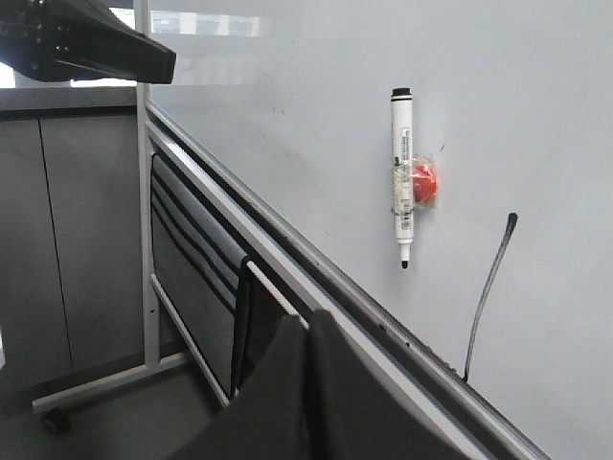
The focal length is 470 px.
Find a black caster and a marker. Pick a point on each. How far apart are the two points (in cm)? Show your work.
Black caster: at (56, 422), depth ≈ 115.3 cm
Marker: at (400, 95), depth ≈ 34.4 cm
Gap in the image plane ≈ 90.1 cm
Depth gap = 115.3 - 34.4 = 80.9 cm
Straight-line distance = √(gap in the image plane² + depth gap²) = √(90.1² + 80.9²) = 121.1 cm
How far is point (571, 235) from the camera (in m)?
0.274
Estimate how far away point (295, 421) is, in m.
0.070
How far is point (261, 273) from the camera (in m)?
0.630
